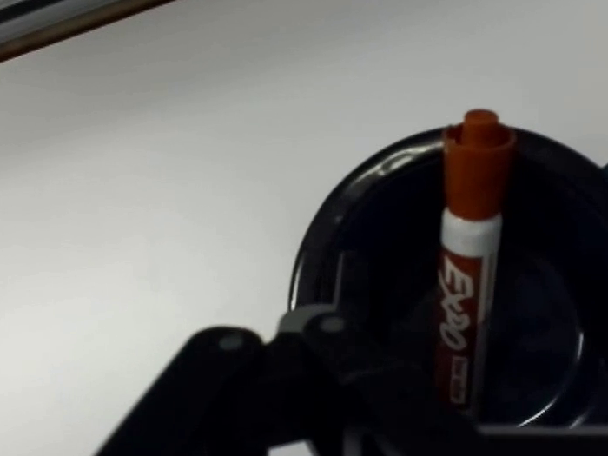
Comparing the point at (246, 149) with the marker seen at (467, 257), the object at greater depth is the point at (246, 149).
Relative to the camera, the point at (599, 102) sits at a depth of 0.26 m.
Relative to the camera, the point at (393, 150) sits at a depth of 0.18 m.
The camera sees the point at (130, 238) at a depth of 0.31 m.
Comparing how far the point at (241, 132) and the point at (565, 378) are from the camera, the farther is the point at (241, 132).
